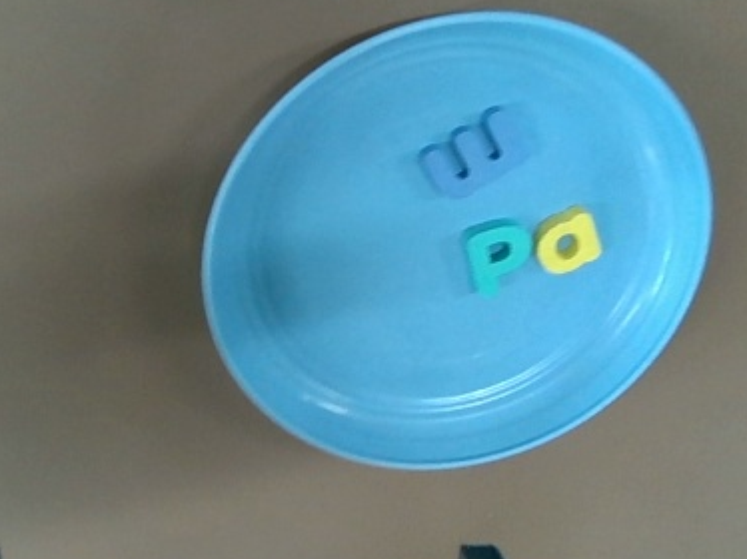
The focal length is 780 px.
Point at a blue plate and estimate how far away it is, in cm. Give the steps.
Position in the image: (460, 232)
Endpoints: (250, 395), (664, 85)
Span in pixels = √((664 - 250)² + (395 - 85)²) = 517 px
Physical span ≈ 19.2 cm
Distance = focal length × physical span / span in pixels = 780 × 19.2 / 517 = 29.0 cm
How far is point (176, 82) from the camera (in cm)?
28.0
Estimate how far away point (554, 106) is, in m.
0.288
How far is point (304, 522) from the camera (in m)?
0.382
